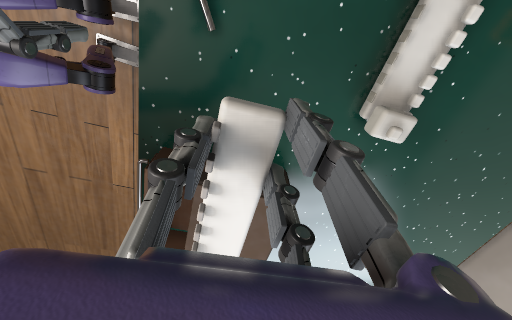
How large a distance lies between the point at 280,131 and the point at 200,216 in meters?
0.09

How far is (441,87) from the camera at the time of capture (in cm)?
49.6

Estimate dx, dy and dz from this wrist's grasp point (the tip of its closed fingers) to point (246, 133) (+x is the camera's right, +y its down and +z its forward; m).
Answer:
(0.001, -0.011, -0.002)

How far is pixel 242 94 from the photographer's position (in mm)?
494

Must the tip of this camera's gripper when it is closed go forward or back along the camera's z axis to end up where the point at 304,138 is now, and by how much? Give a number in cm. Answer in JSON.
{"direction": "back", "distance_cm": 3.7}

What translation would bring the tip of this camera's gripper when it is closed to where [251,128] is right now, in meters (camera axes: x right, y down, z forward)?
(0.004, -0.014, -0.003)

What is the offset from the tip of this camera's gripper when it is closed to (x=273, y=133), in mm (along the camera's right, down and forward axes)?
(19, -11, -1)

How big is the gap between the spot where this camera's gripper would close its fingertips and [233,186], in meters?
0.04

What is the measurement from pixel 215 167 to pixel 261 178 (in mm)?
35

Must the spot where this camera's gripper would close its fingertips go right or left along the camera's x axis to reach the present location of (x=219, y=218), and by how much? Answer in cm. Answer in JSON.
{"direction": "left", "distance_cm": 2.3}

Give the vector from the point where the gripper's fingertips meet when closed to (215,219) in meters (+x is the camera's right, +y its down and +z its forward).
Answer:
(-0.027, 0.057, 0.038)

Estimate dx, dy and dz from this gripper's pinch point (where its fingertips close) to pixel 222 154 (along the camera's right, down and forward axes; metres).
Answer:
(-0.016, 0.002, 0.006)

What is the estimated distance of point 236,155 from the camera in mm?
153

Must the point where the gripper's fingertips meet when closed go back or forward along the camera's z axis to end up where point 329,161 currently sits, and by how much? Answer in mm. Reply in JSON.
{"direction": "back", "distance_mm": 55}

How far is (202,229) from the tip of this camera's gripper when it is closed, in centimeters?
8.9

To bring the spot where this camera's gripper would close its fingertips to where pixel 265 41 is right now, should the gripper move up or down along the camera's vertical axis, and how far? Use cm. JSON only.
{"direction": "up", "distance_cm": 23.3}

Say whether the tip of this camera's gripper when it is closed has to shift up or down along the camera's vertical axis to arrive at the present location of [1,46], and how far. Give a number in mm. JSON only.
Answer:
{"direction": "up", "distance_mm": 72}

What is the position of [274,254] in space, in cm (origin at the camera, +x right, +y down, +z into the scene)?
(6.7, 34.4, 79.4)

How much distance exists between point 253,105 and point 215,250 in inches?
5.60

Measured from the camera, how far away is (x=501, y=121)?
543 mm
